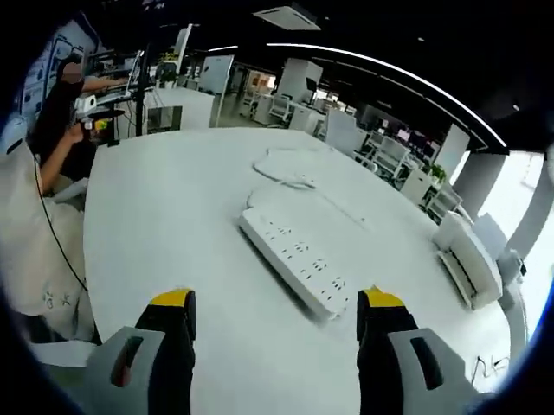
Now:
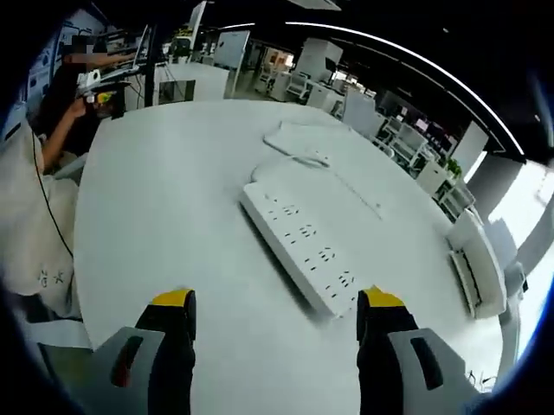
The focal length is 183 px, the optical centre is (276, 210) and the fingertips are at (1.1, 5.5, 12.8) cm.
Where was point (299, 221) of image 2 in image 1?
[293, 239]
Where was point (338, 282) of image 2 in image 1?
[332, 287]
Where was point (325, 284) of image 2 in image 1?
[321, 289]
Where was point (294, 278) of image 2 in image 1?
[292, 286]
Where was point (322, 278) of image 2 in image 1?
[317, 285]
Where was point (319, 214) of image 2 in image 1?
[310, 232]
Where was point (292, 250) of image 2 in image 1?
[289, 263]
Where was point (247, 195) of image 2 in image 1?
[246, 220]
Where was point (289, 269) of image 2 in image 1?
[287, 279]
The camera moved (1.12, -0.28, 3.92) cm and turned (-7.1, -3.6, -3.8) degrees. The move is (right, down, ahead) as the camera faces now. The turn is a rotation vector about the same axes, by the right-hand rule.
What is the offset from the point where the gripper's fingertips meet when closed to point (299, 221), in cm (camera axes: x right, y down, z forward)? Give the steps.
In image 1: (293, 239)
Lens distortion: small
With the camera's turn undone = (293, 239) rotated by (7.1, 3.6, 3.8) degrees = (303, 218)
Shift in x = 303 - 299 = 4 px, too small to triangulate
Estimated depth ≈ 25.6 cm
Right of the camera = (x - centre x) · depth / focal length = (299 - 276) · 25.6 / 183 = 3.2 cm
Down from the camera = (y - centre y) · depth / focal length = (221 - 210) · 25.6 / 183 = 1.5 cm
From the fingertips = (right, down, depth) - fingertips = (3.2, 1.5, 25.6) - (1.1, 5.5, 12.8) = (2.1, -4.0, 12.8) cm
Would the fingertips close on that exact spot? no
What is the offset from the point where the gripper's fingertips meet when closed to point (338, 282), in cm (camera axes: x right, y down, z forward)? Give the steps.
In image 1: (332, 287)
Lens distortion: too large to triangulate
Estimated depth ≈ 20.0 cm
Right of the camera ≈ 7.5 cm
Down from the camera ≈ 8.8 cm
From the fingertips = (right, down, depth) - fingertips = (7.5, 8.8, 20.0) - (1.1, 5.5, 12.8) = (6.4, 3.3, 7.2) cm
Would the fingertips close on that exact spot? no
